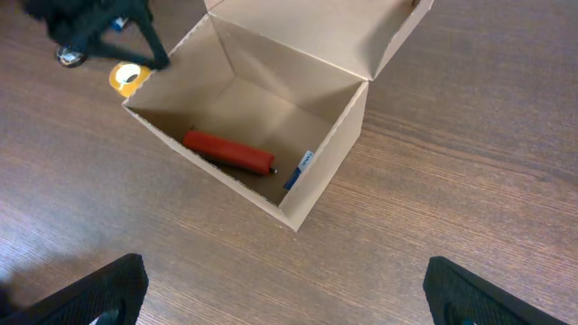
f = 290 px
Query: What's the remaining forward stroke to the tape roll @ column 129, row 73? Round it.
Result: 0.36 m
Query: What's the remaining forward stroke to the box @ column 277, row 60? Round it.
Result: 0.25 m
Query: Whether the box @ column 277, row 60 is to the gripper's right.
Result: no
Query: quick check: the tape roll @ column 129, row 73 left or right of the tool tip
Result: left
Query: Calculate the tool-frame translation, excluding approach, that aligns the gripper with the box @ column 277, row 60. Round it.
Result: 0.01 m to the left; 0.04 m up
